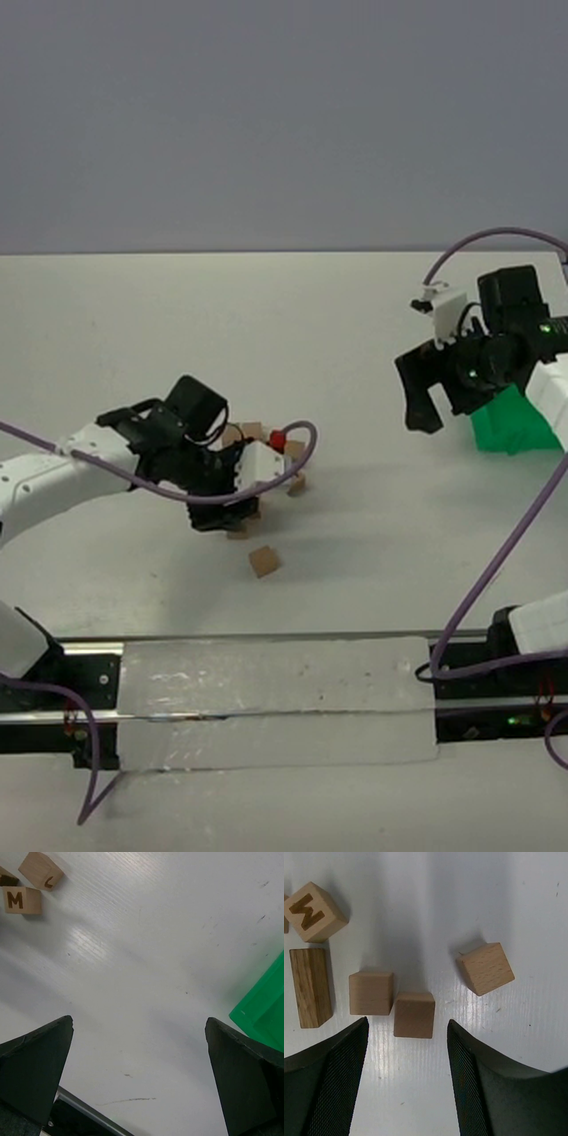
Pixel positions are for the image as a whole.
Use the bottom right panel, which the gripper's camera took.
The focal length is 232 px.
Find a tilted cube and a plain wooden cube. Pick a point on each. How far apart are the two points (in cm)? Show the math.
Tilted cube: pixel (485, 968), depth ~ 16.6 cm
Plain wooden cube: pixel (414, 1015), depth ~ 17.4 cm
Offset in the image plane ~ 6.1 cm
Depth offset = 17.4 - 16.6 = 0.8 cm
Straight-line distance = sqrt(offset in the image plane**2 + depth offset**2) = sqrt(6.1**2 + 0.8**2) = 6.2 cm
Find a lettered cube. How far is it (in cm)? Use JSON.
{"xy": [313, 911], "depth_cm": 15.8}
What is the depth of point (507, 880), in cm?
18.1
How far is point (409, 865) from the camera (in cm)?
17.9
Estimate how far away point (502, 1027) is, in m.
0.206
